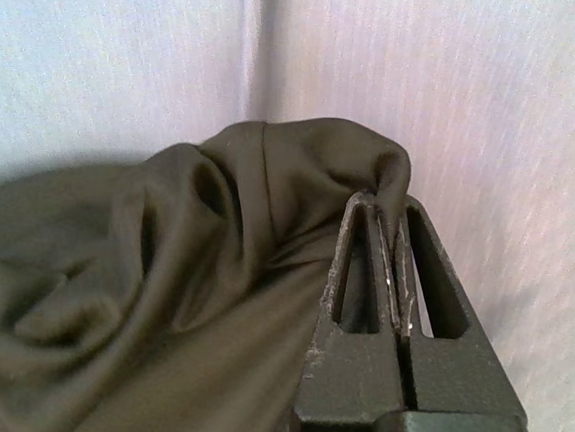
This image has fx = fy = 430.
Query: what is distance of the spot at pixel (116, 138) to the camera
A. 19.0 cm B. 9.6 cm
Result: A.
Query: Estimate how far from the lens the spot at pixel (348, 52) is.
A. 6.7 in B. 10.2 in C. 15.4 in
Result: A.
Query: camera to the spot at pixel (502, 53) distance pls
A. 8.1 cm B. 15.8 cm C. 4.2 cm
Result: B.
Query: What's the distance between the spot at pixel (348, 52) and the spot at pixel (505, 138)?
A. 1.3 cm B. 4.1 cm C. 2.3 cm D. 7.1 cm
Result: D.
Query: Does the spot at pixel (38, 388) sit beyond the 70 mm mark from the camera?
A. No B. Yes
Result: B.
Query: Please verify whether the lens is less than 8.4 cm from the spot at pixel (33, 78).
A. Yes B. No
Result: B.
